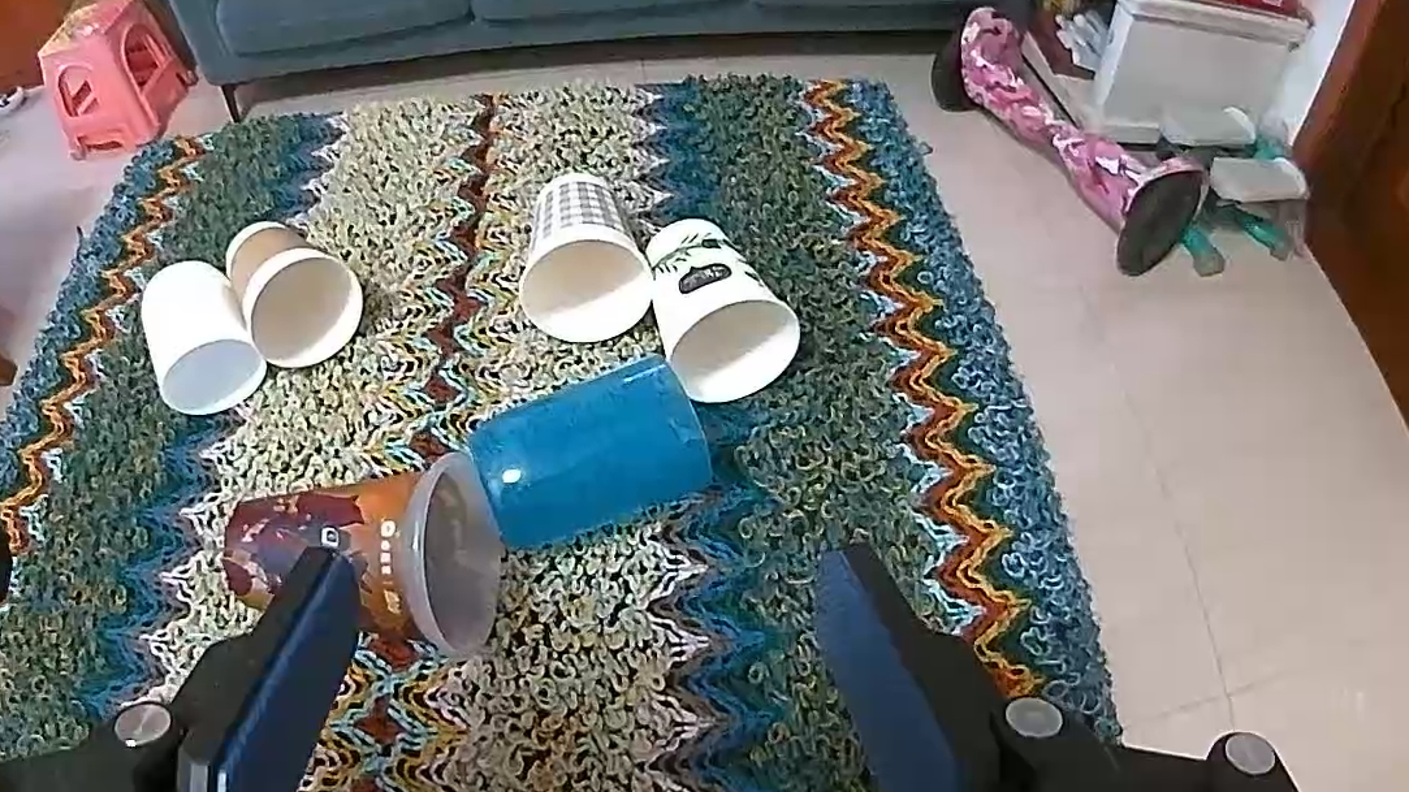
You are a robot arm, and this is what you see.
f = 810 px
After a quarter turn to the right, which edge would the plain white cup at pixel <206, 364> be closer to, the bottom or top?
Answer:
Top.
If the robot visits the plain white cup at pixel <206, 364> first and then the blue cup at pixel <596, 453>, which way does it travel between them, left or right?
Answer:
Right.
